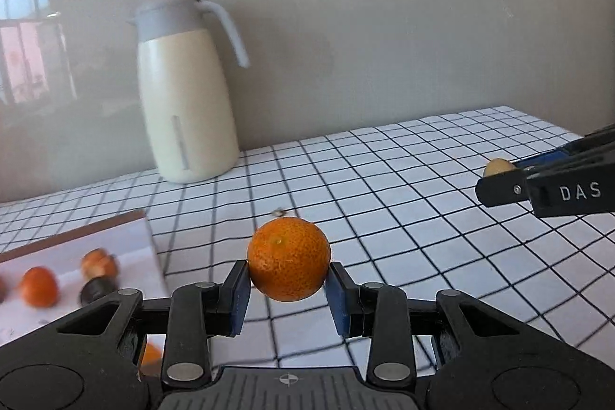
Is the orange fruit seen at (288, 251) too broad to fit between fingers with a 8 centimeters opening? no
Which horizontal direction does the orange fruit seen at (288, 251) take toward the cream thermos jug in this image, right or left? left
From what you can see on screen, is the cream thermos jug up or down from the orange fruit seen at (288, 251)? up
To be at the orange fruit seen at (288, 251), must the cream thermos jug go farther from the camera or closer to it? closer
